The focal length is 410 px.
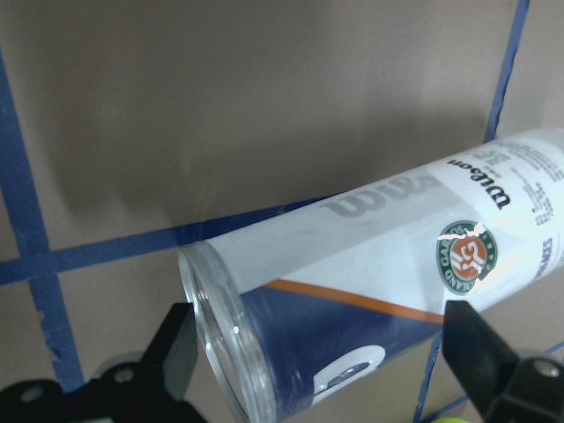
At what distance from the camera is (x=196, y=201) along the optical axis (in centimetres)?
17.4

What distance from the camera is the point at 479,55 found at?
8.51 inches

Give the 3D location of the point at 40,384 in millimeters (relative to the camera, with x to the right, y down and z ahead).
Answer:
(-57, 40, 94)

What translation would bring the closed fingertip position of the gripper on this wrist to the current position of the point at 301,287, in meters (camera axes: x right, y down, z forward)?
(-0.007, -0.013, -0.023)

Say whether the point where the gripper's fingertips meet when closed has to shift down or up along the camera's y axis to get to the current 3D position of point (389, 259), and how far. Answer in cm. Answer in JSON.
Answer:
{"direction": "up", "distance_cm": 2.1}

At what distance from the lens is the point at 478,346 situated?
11.5 centimetres

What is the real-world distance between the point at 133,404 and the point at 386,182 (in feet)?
0.430

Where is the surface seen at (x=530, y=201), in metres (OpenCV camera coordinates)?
(0.104, -0.004, 0.177)

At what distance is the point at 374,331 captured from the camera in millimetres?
143

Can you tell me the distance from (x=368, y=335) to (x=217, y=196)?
8.4 cm

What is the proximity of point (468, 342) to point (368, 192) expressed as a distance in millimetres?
71

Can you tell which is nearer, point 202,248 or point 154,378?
point 154,378

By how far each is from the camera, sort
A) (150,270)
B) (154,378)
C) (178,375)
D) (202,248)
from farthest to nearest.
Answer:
(150,270) → (202,248) → (178,375) → (154,378)

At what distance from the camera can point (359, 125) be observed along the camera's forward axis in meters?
0.198

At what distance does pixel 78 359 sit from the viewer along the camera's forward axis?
0.178m

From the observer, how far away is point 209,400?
22.7 cm

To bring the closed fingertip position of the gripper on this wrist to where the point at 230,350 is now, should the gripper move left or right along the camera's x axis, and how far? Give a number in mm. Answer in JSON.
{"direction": "left", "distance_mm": 30}

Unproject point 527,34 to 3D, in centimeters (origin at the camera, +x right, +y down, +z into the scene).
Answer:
(13.2, -9.7, 22.7)

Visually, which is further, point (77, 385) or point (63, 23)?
point (77, 385)

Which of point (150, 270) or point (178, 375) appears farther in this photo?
point (150, 270)

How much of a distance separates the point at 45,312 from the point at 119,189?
5.8 centimetres

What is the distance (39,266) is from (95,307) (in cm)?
2.9

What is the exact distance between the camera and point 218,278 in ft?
0.441

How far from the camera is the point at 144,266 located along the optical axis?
0.175 metres

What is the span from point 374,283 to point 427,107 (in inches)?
4.46

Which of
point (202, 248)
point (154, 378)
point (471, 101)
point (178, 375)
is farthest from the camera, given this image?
point (471, 101)

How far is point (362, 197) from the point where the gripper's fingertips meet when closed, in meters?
0.048
